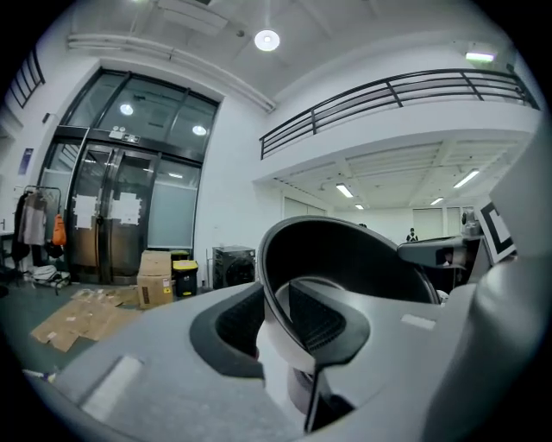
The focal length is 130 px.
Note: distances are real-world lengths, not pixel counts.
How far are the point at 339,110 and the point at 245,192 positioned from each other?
2.522 meters

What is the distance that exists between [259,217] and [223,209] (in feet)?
3.046

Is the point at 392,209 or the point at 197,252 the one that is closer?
the point at 197,252

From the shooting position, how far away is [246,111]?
9.534 ft

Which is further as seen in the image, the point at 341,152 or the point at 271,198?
the point at 271,198

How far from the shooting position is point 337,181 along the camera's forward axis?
321.6cm

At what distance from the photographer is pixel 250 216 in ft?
9.918

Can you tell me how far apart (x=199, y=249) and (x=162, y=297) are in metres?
1.089

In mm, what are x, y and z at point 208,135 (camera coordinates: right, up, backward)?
(-1540, 1997, -2576)

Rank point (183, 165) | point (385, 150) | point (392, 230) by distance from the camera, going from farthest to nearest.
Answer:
point (392, 230)
point (183, 165)
point (385, 150)

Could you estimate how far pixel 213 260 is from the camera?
2000 millimetres

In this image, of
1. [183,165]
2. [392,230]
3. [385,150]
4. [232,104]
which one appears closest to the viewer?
[385,150]

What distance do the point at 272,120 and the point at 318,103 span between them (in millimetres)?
1539

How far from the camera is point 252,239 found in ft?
9.955

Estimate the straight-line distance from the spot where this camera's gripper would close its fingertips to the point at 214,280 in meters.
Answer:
2.279

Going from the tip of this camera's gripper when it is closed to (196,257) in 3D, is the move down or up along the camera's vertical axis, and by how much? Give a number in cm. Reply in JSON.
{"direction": "down", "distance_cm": 68.0}

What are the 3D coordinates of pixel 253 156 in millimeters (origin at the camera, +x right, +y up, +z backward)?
(-508, 1586, -3085)

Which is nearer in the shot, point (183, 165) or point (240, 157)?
point (183, 165)

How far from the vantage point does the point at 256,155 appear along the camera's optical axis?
124.49 inches

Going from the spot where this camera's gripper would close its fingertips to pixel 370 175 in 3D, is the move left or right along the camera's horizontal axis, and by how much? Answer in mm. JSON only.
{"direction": "right", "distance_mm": 2245}

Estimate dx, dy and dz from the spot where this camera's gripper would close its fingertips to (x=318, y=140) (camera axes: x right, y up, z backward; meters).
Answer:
(0.730, 1.330, -1.736)

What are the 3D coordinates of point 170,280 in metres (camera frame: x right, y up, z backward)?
(-1.384, -0.826, -1.379)

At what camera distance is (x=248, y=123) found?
9.759ft

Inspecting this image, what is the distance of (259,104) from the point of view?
2996mm

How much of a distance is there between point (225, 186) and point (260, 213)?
1066 millimetres

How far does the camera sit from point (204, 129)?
2499 mm

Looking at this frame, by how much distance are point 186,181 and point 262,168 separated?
5.430 ft
